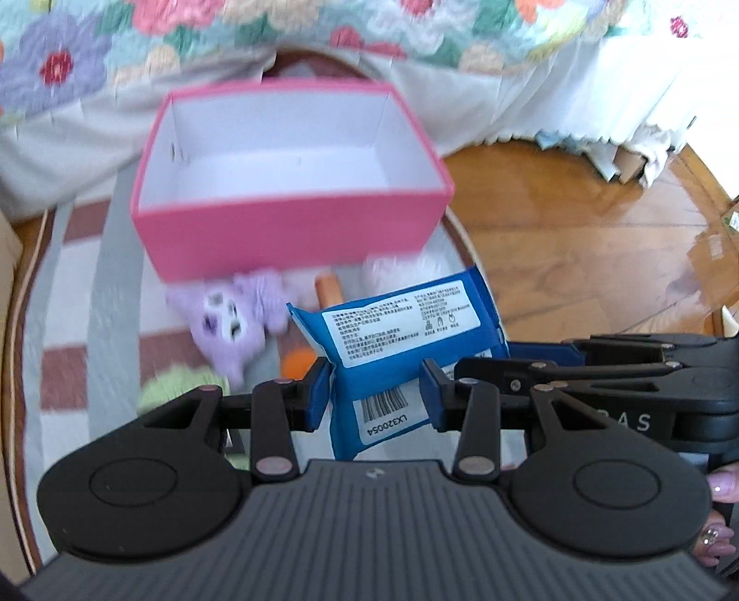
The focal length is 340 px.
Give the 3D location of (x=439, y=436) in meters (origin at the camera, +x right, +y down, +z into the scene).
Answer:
(0.062, 0.138, 0.292)

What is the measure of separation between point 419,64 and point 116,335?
1.580 ft

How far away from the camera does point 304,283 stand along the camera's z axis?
1.134ft

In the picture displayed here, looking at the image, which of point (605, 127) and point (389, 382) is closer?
point (389, 382)

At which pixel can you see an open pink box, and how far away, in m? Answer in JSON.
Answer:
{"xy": [286, 239], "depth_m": 0.300}

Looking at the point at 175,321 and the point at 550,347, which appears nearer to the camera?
the point at 550,347

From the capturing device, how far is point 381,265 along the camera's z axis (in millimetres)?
348

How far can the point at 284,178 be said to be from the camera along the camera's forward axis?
0.41m

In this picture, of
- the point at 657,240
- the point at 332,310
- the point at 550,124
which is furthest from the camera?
the point at 657,240

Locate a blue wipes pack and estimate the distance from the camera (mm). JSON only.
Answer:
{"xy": [396, 322], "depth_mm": 170}

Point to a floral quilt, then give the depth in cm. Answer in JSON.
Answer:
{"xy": [324, 27], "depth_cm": 34.2}

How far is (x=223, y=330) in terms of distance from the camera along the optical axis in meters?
0.26

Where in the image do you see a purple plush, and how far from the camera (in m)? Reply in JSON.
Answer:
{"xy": [225, 327], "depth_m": 0.265}

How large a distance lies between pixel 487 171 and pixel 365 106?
0.810 ft

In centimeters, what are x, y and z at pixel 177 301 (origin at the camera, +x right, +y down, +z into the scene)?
(-17.3, 1.3, 26.9)

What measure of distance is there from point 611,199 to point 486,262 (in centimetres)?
49.4

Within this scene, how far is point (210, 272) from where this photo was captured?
12.23 inches

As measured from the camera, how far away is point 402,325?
0.17m

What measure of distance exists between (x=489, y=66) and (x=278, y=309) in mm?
411

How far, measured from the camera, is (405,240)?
35.2 centimetres

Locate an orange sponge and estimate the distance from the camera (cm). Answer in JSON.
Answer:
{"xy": [297, 363], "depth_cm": 26.7}

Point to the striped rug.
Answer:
(68,322)

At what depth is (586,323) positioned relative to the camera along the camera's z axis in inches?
16.40
